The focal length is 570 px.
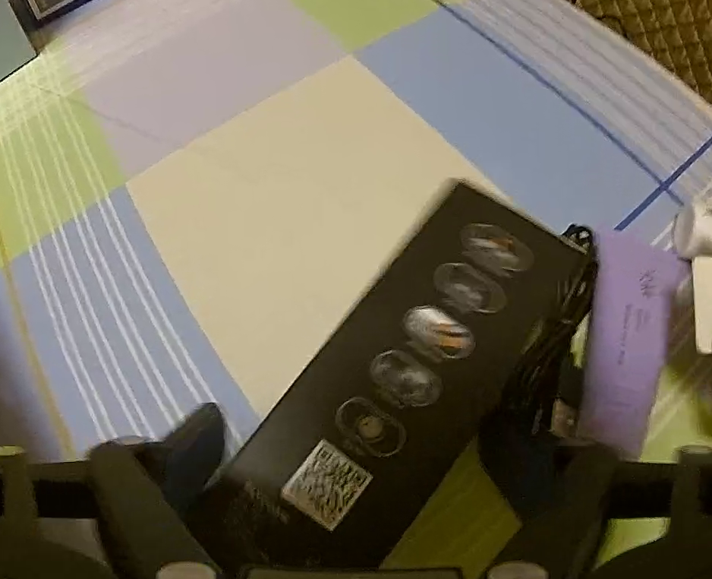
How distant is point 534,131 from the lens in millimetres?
274

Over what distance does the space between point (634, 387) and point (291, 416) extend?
0.13 meters

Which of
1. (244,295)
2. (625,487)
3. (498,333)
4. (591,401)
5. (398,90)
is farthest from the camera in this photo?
(398,90)

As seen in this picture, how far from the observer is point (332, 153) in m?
0.27

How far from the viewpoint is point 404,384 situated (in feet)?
0.45

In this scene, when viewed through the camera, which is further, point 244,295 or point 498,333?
point 244,295

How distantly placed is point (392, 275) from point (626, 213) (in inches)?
6.39

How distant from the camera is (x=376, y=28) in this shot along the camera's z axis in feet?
1.03

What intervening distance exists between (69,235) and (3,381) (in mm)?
80

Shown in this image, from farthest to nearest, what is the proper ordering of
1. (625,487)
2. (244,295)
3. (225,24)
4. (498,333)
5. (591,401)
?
(225,24) > (244,295) > (591,401) > (498,333) > (625,487)

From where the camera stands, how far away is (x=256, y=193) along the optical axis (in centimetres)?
26.2

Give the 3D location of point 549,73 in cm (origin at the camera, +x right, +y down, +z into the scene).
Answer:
(11.1, -12.3, 29.4)

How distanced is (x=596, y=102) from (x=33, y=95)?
1.130 feet

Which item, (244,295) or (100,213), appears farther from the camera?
(100,213)

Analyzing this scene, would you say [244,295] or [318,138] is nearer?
[244,295]

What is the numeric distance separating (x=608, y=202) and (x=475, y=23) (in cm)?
14.5

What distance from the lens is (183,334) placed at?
0.758ft

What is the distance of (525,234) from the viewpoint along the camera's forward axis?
0.505 feet

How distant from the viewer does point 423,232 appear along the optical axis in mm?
153

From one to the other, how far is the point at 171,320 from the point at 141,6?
24.9 centimetres

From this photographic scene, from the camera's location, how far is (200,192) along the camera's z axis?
26.4 cm

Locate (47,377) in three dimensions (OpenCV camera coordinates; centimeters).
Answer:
(-13.6, 3.9, 22.3)

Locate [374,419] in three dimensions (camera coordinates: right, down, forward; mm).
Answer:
(4, 31, 132)
